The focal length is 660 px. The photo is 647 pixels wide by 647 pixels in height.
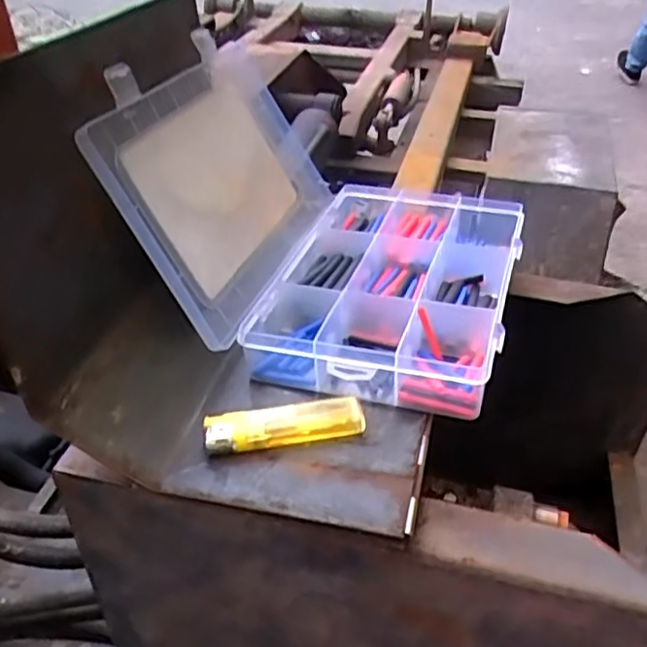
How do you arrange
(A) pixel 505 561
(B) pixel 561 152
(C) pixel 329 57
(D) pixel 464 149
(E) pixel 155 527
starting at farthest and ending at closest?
(C) pixel 329 57
(D) pixel 464 149
(B) pixel 561 152
(E) pixel 155 527
(A) pixel 505 561

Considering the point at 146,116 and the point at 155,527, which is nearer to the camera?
the point at 155,527

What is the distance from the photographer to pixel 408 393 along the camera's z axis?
34.2cm

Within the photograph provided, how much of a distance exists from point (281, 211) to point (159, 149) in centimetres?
11.9

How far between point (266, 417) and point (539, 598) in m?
0.15

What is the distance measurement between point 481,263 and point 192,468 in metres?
0.22

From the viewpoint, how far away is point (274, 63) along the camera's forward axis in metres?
1.61

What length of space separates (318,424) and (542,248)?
1.27 metres

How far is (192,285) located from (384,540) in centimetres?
16.9

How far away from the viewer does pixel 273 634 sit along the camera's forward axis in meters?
0.36

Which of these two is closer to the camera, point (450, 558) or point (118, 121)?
point (450, 558)

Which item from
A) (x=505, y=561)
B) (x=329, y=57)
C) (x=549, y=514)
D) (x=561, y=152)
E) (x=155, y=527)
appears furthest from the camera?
(x=329, y=57)

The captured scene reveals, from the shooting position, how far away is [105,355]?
1.118 feet

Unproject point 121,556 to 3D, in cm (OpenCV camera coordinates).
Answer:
(-10.8, 12.5, 35.4)

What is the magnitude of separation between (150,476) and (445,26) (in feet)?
8.02

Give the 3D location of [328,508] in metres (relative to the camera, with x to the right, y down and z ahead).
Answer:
(0.002, 0.083, 0.295)

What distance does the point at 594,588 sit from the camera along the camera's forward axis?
0.28 meters

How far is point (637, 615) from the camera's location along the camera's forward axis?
27.3cm

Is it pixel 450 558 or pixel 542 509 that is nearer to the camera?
pixel 450 558

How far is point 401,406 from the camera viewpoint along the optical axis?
1.134 ft

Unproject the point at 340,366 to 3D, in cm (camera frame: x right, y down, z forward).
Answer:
(0.9, 2.2, 33.5)

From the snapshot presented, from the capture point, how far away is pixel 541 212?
1.47 m

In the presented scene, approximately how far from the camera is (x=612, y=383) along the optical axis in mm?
532
